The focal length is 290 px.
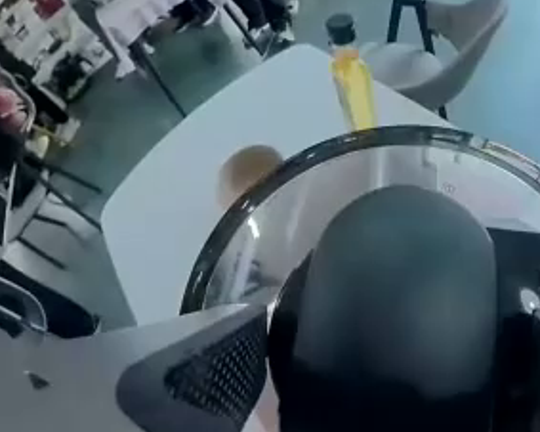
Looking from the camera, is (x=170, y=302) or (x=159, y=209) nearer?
(x=170, y=302)

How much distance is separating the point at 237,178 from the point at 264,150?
2.73 inches

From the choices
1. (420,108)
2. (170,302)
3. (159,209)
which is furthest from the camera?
(159,209)

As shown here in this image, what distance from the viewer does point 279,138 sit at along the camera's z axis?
1.988 ft

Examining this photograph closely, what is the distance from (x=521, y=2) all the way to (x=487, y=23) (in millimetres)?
2070

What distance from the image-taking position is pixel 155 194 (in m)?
0.70

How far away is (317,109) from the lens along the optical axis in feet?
1.95

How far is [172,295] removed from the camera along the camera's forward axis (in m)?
0.56

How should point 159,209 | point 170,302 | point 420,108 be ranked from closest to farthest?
point 420,108
point 170,302
point 159,209

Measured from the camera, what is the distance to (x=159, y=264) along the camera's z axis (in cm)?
60.7

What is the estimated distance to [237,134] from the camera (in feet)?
2.18

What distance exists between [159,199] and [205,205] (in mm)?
133

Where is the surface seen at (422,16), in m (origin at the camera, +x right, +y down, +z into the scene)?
(0.511, -0.755, 0.820)

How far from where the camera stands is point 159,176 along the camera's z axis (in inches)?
28.20

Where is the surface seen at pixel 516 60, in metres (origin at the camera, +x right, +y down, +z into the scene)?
(1.492, -1.005, 1.208)

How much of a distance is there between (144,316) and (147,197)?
26.0 centimetres

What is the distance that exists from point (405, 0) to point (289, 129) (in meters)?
0.80

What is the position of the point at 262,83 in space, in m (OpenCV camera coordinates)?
(-0.035, -0.326, 0.709)

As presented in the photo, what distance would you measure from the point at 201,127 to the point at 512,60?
1887mm

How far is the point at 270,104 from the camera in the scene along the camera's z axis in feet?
2.18

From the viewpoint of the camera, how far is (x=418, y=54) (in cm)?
93.0

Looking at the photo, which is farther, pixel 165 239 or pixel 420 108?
pixel 165 239
